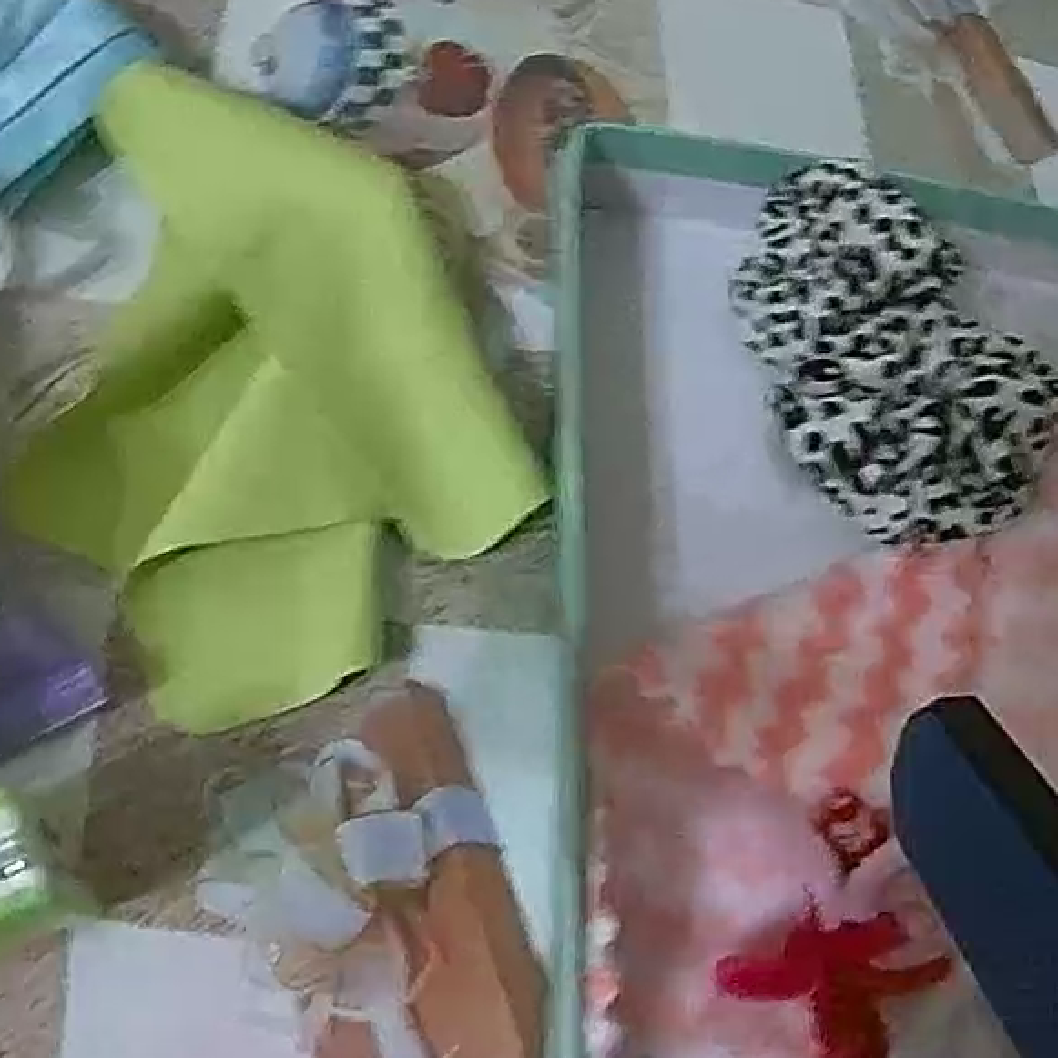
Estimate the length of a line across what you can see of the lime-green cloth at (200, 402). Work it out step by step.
True size ≈ 11.0 cm
Endpoints: (28, 533), (429, 230)
Apparent size = √((429 - 28)² + (533 - 230)²) = 503 px
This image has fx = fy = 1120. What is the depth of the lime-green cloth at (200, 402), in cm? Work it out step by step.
Distance = focal length × true size / apparent size = 1120 × 11.0 / 503 = 24.5 cm
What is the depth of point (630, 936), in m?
0.186
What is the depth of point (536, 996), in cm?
19.8
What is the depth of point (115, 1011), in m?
0.186
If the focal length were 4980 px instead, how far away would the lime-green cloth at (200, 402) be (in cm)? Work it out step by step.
Distance = focal length × true size / apparent size = 4980 × 11.0 / 503 = 108.9 cm
